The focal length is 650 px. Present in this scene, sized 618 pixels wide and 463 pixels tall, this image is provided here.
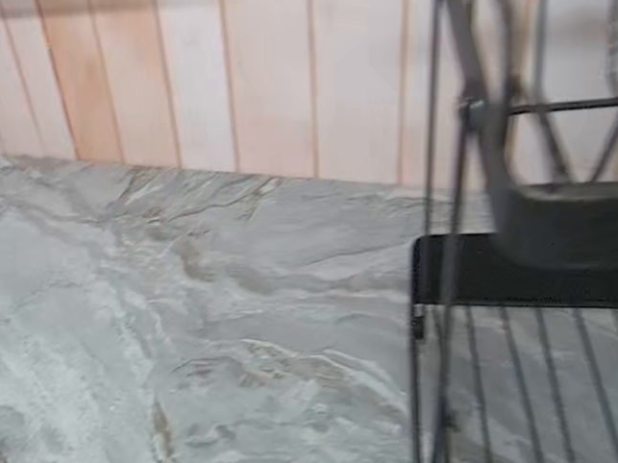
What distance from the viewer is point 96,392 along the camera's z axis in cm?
44.4

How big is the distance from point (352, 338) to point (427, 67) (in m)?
0.218

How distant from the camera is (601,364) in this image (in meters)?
0.446

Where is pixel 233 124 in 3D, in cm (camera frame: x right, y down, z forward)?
(-7.5, -9.7, 65.1)

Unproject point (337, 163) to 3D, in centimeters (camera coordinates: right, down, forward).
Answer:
(1.8, -5.7, 64.1)

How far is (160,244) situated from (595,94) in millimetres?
322

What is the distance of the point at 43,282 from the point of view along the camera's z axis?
1.773 feet

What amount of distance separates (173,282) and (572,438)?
0.270 metres

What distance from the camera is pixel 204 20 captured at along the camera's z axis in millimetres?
603

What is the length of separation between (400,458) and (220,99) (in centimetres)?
36.0

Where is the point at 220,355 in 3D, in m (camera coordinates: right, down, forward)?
(-0.062, 0.083, 0.469)

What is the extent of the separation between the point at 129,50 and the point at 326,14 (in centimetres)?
19.3

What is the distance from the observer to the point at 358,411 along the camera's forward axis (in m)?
0.431

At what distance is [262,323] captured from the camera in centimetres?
49.2

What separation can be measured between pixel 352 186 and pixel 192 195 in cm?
13.8

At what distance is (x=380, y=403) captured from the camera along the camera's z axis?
0.436 meters

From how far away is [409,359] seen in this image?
1.517ft

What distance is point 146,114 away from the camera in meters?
0.672
